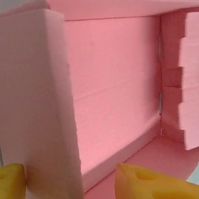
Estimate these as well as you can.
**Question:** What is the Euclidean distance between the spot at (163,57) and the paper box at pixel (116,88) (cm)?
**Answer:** Just about 5.7 centimetres.

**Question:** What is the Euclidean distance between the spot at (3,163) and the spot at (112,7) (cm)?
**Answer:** Just about 8.5 centimetres.

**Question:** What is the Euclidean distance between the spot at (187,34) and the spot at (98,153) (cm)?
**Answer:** Just about 10.0 centimetres.

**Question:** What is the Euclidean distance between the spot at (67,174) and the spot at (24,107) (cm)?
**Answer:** Just about 2.5 centimetres.

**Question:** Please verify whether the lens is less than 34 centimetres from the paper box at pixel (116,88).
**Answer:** Yes

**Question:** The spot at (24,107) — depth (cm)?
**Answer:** Approximately 7.8 centimetres.

